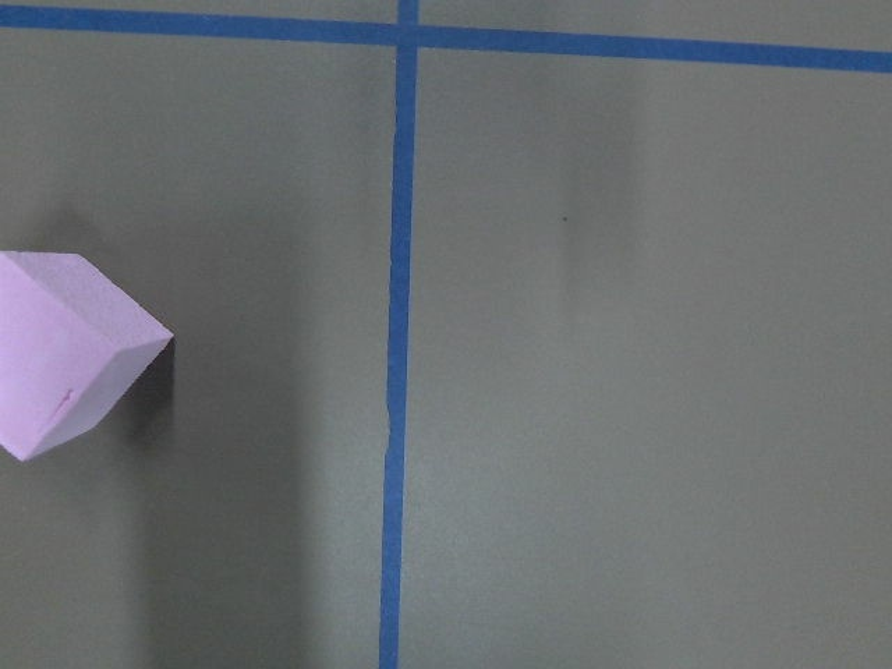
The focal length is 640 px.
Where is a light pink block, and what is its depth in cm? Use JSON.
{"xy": [64, 368], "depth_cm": 25.5}
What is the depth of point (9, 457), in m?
0.320
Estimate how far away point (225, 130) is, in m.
0.309
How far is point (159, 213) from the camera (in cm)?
31.2
